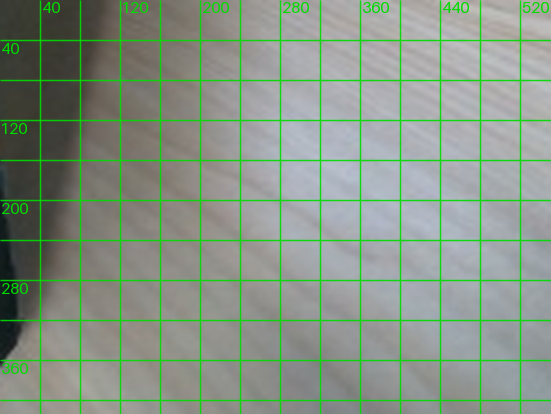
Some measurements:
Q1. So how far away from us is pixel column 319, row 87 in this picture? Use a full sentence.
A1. The z-distance from the camera to pixel column 319, row 87 is 21.7 cm.

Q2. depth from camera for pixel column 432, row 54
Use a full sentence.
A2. Measured from the camera, pixel column 432, row 54 is 21.6 cm away.

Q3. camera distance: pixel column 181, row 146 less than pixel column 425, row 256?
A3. no

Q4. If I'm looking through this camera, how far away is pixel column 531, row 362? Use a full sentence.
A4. Pixel column 531, row 362 appears at a camera distance of 17.1 cm.

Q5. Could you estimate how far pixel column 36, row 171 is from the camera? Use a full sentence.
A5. From where the picture was taken, pixel column 36, row 171 is about 21.9 cm away.

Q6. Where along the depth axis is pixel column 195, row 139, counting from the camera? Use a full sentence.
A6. Pixel column 195, row 139 is at a depth of 21.5 cm.

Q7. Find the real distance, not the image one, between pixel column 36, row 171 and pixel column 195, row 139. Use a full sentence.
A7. Measured in 3D, the distance from pixel column 36, row 171 to pixel column 195, row 139 is 4.7 cm.

